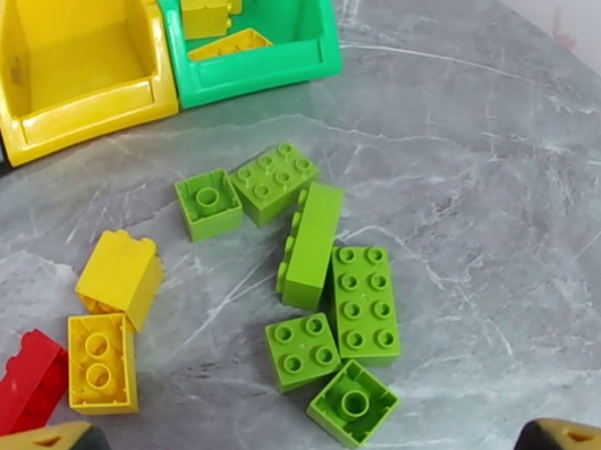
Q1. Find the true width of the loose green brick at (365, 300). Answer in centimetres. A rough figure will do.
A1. 3 centimetres

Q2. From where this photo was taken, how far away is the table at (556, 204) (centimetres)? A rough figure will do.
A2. 33 centimetres

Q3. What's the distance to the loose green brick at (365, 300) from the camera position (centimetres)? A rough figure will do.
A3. 25 centimetres

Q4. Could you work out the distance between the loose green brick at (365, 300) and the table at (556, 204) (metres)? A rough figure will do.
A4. 0.18 metres

